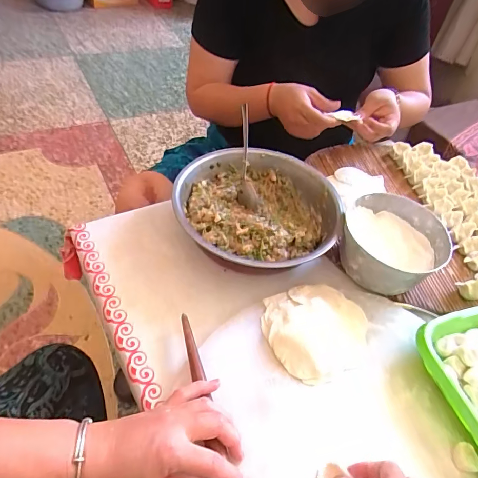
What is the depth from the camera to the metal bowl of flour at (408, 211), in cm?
56.1
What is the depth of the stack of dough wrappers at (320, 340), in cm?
48.7
